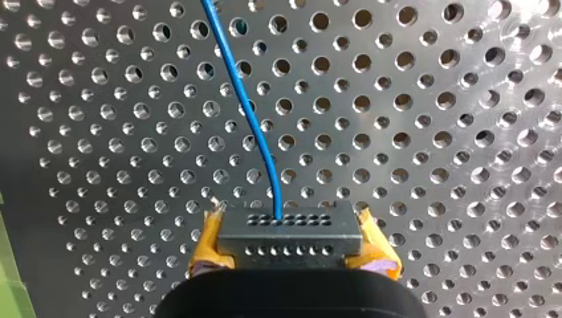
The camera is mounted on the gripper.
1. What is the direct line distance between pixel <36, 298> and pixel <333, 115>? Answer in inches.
10 in
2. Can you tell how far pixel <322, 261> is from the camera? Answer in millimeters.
116 mm
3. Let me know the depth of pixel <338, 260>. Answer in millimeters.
115 mm
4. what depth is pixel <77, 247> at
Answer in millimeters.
268 mm
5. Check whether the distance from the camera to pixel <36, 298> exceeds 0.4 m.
Nope
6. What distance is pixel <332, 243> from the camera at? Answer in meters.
0.11 m
